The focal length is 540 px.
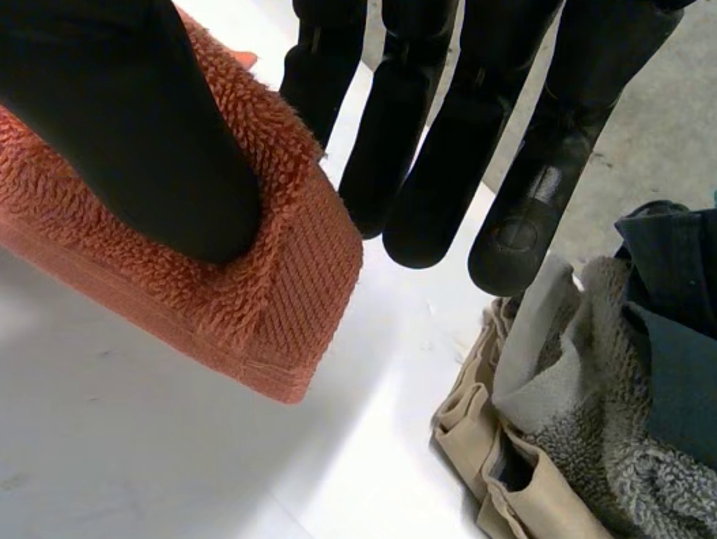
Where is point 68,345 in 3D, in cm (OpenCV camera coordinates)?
(-8.4, 2.2, 15.2)

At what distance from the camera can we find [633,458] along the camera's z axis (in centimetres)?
17.8

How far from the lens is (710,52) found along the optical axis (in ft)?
1.76

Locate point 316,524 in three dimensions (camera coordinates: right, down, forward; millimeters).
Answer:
(-13, 81, 167)

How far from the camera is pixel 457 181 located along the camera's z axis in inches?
4.97

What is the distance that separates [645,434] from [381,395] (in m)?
0.10

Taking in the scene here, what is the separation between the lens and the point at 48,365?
144 mm

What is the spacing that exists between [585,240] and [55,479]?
0.61 metres

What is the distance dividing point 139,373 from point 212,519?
1.91 inches

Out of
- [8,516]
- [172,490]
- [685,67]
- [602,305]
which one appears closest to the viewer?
[8,516]

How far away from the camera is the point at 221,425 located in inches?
6.65

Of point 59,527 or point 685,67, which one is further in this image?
point 685,67

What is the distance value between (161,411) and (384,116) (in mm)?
107

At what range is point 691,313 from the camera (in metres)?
0.20

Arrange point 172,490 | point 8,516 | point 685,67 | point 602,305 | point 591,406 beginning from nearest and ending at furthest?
point 8,516
point 172,490
point 591,406
point 602,305
point 685,67

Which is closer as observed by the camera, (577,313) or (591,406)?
(591,406)

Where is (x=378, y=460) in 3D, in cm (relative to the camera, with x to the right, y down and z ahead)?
(0.8, 7.3, 20.5)

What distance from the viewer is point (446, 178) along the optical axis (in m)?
0.13

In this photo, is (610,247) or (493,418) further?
(610,247)

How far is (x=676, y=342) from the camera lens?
181 millimetres

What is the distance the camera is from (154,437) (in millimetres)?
151

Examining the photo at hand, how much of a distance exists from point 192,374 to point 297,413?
42 mm

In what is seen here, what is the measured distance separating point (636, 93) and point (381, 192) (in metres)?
0.54
